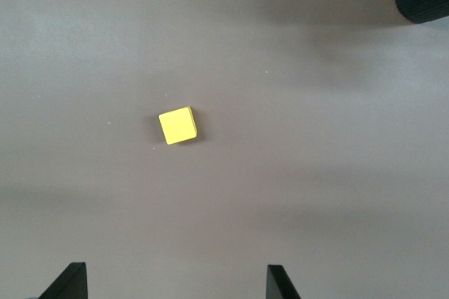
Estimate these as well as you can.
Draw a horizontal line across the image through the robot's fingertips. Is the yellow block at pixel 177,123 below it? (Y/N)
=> N
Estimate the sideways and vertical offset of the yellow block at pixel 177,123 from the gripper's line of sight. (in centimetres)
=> left: 2.1 / up: 8.1
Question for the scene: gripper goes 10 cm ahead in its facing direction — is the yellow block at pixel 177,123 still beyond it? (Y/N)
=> Y
